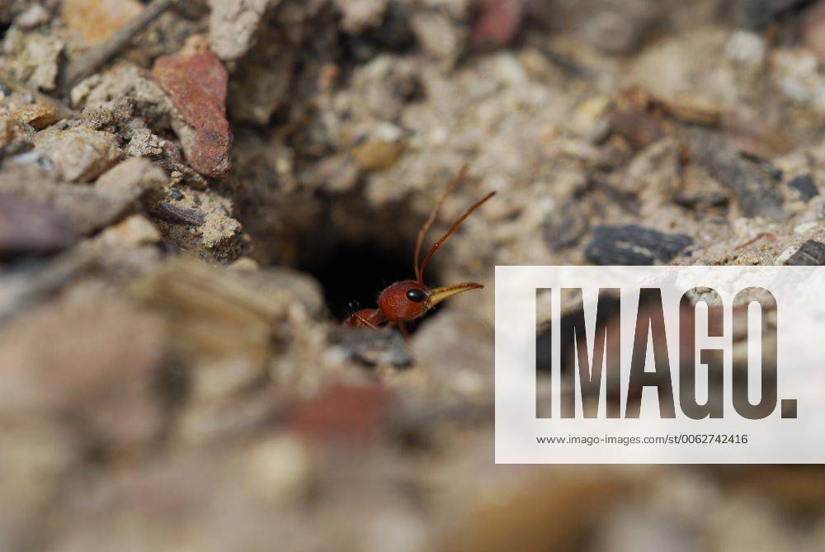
Edge to edge, the red ant at (415,290) spans 0.3cm.
Measured from the camera, the red ant at (415,290) is 6.7cm away.
Out of the dark burrow opening at (360,275) and the small pebble at (200,107), closest to the camera is the small pebble.
